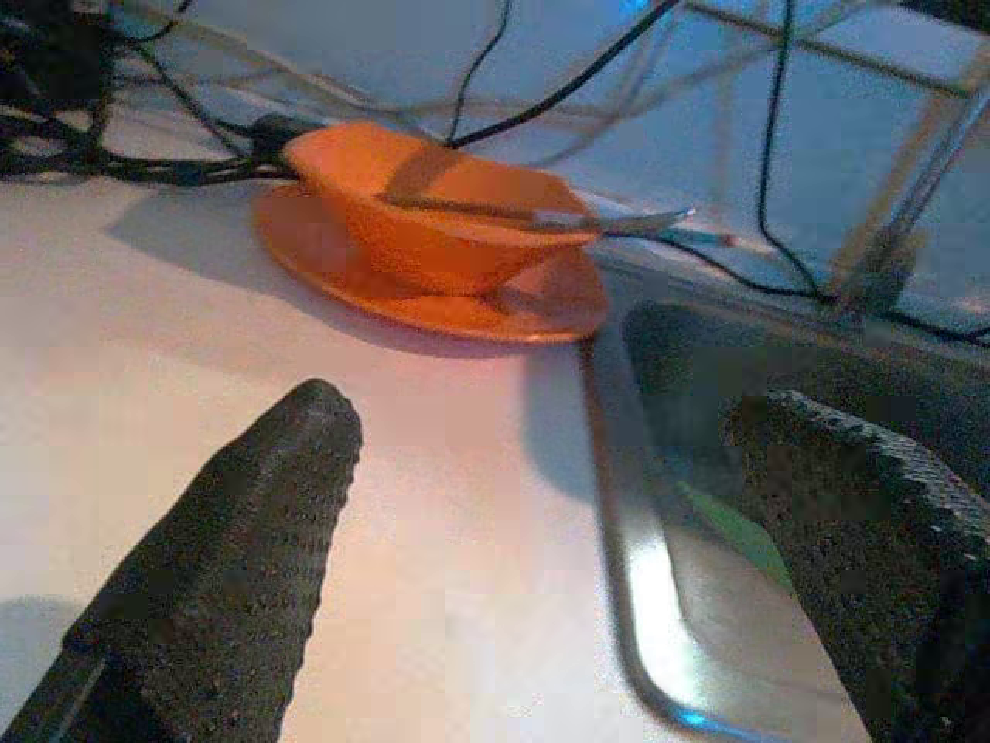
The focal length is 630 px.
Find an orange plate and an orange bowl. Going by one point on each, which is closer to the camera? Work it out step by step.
Orange plate: pixel (554, 302), depth ~ 40.4 cm
Orange bowl: pixel (444, 267), depth ~ 33.8 cm
Depths: 33.8 < 40.4
Answer: orange bowl
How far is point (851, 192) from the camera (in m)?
0.54
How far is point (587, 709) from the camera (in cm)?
17.3
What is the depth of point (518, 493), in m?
0.24
